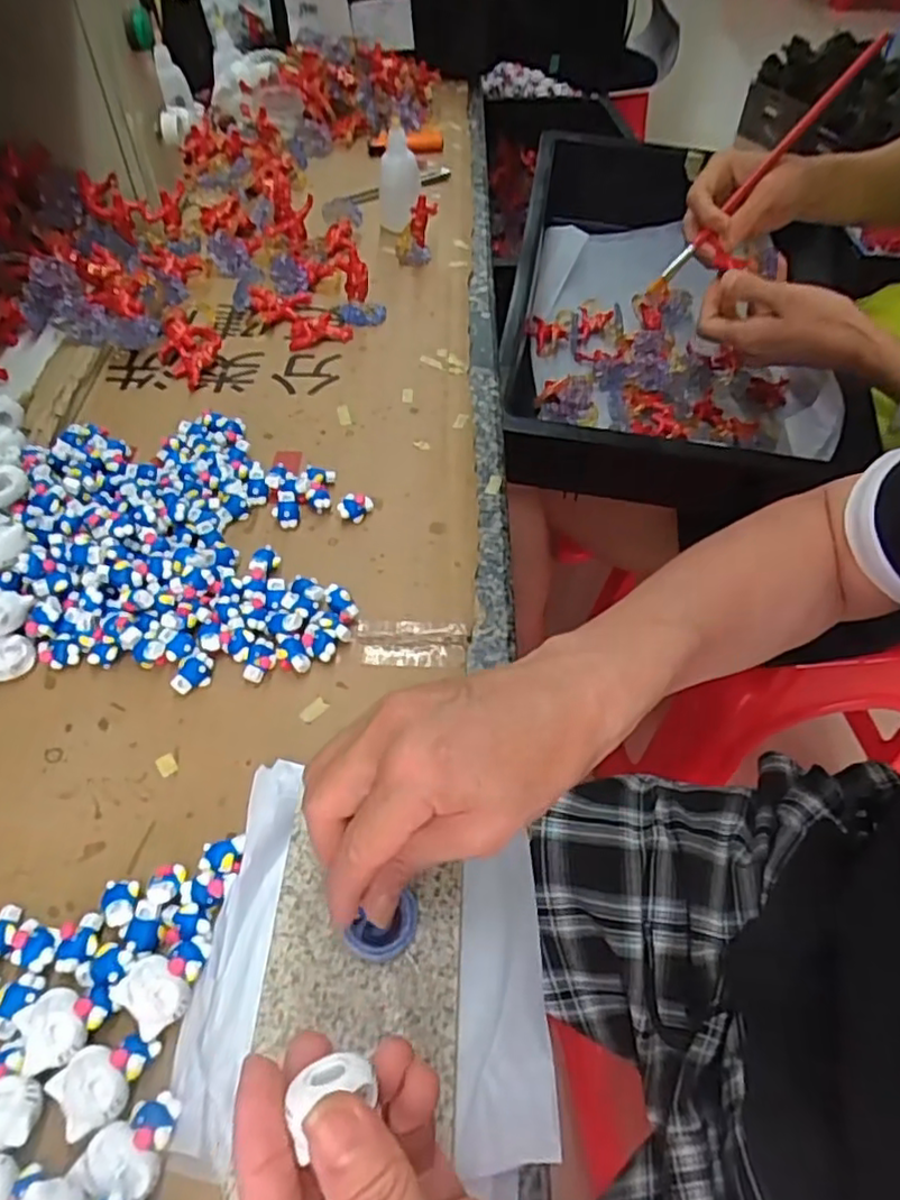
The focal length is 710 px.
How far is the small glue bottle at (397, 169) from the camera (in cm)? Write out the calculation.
Edges: (397, 118), (396, 235)
True size ≈ 10.4 cm
Apparent size = sqrt((397 - 396)^2 + (235 - 118)^2) = 117 px
Depth = focal length * true size / apparent size = 710 * 10.4 / 117 = 63.1 cm
